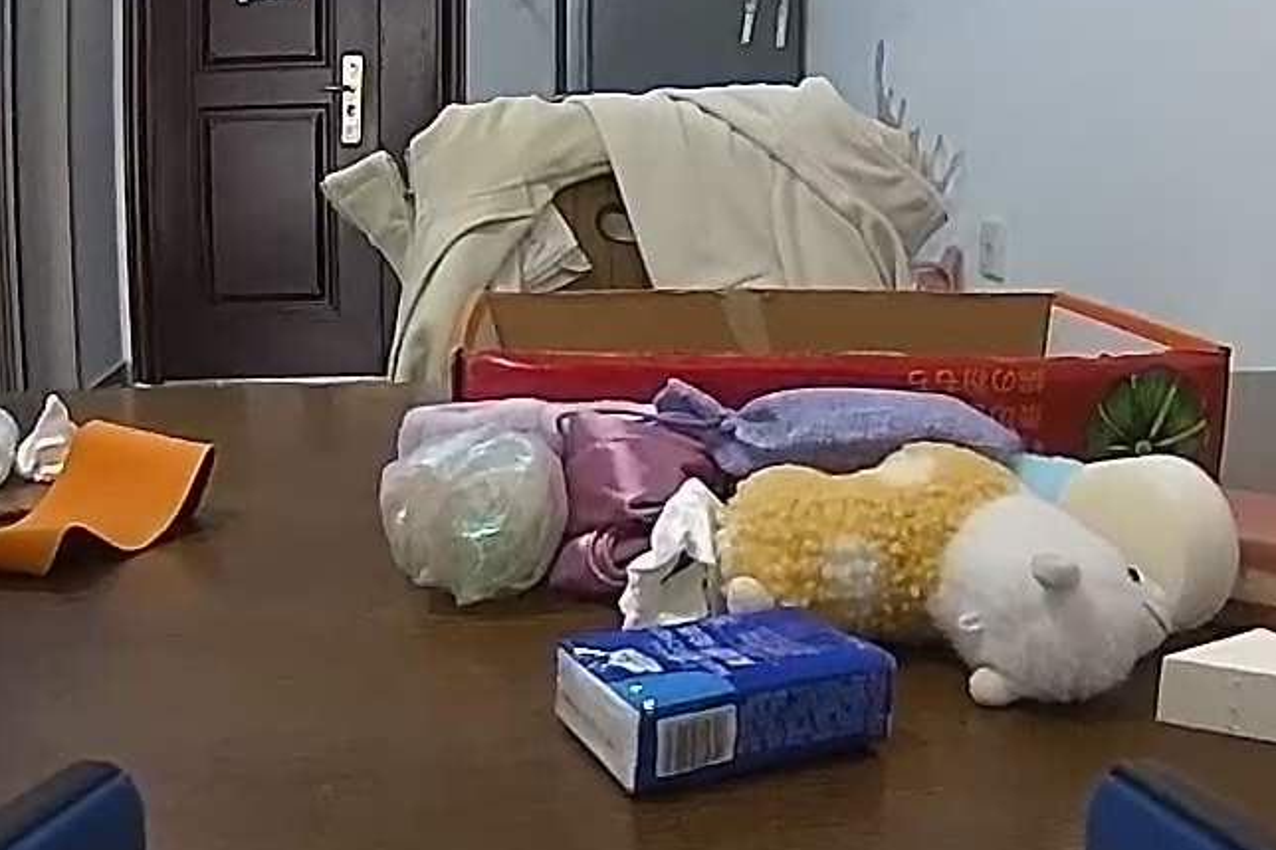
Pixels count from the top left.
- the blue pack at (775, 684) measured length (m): 0.086
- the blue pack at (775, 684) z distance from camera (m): 0.361
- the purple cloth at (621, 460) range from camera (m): 0.505
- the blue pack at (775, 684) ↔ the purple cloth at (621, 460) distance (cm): 15.8
